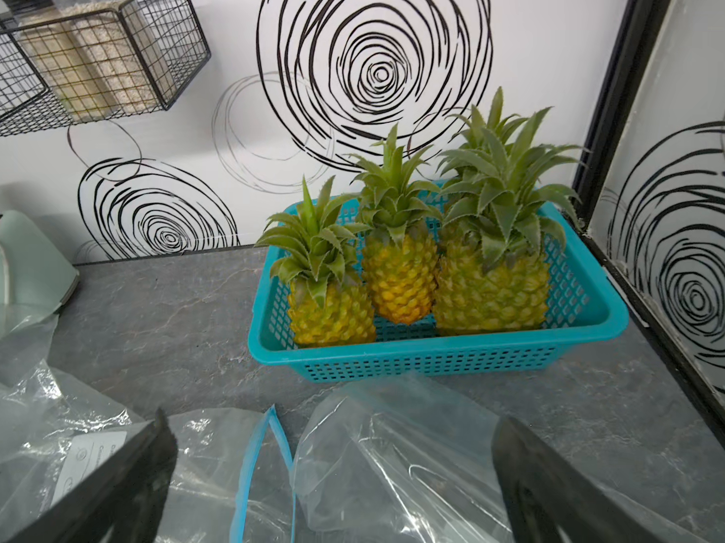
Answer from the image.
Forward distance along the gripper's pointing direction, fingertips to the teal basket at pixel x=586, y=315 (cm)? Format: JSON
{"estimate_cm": 19.5}
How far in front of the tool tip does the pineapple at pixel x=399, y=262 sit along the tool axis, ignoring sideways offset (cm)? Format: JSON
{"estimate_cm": 26.1}
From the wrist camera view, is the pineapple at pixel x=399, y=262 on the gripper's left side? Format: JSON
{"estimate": false}
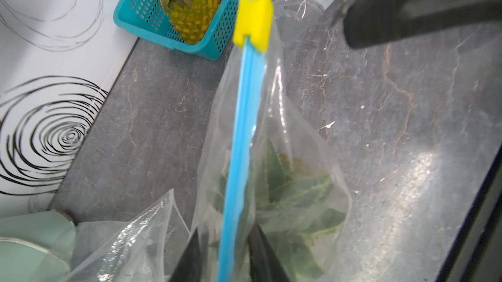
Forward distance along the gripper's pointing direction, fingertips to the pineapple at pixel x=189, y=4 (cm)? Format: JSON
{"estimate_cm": 29.3}
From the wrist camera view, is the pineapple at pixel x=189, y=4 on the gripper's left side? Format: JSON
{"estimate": true}
